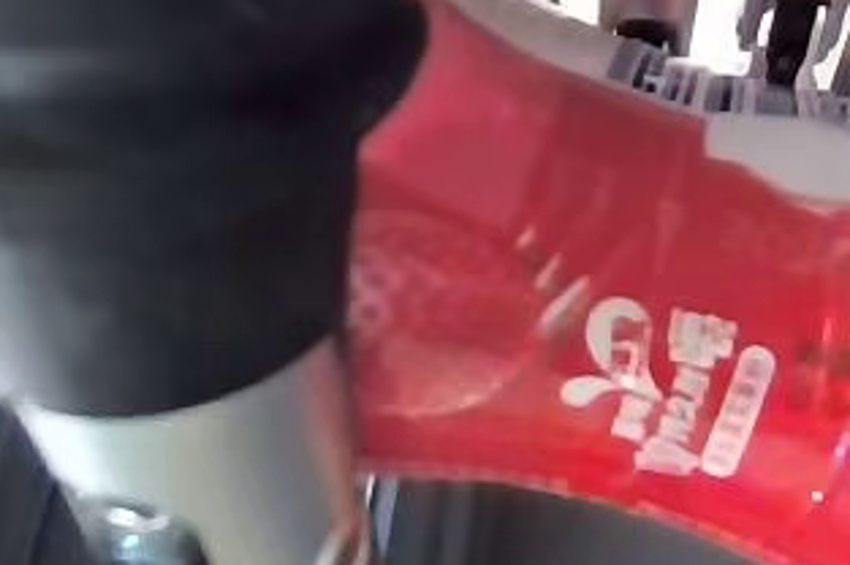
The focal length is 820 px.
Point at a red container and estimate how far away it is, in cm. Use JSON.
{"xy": [615, 308], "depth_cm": 8.9}
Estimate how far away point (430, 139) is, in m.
0.088
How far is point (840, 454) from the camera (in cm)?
9.0
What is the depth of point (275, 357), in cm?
6.6
